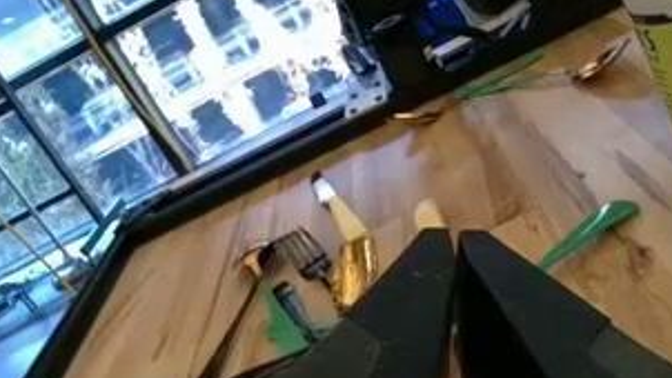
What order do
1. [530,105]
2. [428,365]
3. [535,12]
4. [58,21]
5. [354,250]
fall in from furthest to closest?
[58,21], [535,12], [530,105], [354,250], [428,365]

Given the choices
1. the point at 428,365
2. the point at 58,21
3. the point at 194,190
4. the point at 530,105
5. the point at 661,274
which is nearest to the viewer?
the point at 428,365

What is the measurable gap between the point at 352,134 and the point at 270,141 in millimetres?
138

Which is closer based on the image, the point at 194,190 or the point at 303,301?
the point at 303,301

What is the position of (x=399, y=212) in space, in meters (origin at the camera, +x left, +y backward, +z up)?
(-0.055, -0.614, -0.019)

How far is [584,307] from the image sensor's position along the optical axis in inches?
2.96

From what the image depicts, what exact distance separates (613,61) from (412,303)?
0.633m

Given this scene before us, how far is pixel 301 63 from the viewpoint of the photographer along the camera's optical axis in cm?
370.7

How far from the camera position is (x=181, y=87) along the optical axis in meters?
3.727

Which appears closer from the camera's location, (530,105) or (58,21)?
(530,105)

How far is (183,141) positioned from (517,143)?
131.89 inches

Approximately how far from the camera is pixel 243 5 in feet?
11.733

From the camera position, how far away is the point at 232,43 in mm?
3647

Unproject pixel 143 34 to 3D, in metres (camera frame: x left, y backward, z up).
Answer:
(0.953, -3.622, 0.774)

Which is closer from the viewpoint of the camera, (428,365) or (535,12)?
(428,365)

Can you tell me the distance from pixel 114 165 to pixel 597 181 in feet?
11.863

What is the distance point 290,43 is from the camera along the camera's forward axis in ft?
12.011

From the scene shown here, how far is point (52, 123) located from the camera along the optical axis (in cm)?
375.4

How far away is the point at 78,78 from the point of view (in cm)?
368.0

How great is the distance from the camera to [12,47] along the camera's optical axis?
11.839ft

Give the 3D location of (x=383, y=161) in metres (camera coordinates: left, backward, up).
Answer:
(-0.050, -0.734, 0.029)

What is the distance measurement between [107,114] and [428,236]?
3854 mm

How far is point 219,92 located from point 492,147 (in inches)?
127.29
